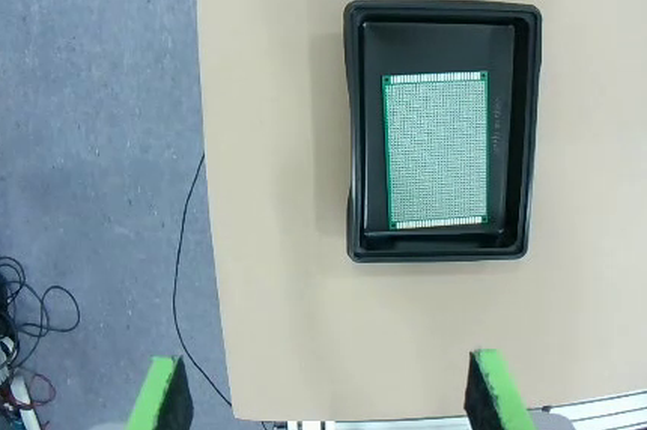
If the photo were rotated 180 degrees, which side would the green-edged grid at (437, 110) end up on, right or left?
left
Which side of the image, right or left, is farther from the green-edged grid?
left
